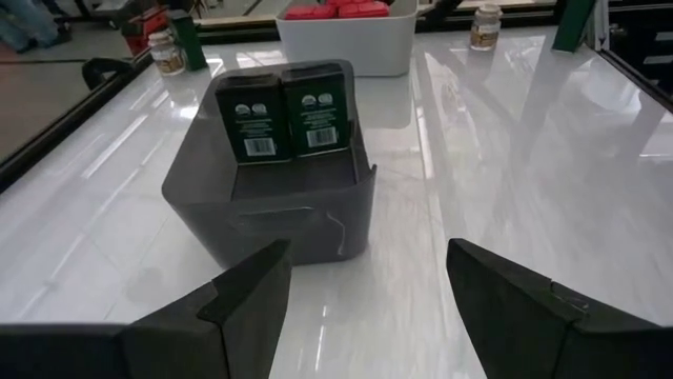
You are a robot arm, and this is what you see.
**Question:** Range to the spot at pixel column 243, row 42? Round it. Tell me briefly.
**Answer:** The depth is 64 centimetres.

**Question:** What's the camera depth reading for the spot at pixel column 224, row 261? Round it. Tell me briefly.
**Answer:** 25 centimetres, roughly.

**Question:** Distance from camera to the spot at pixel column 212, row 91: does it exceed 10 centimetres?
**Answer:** yes

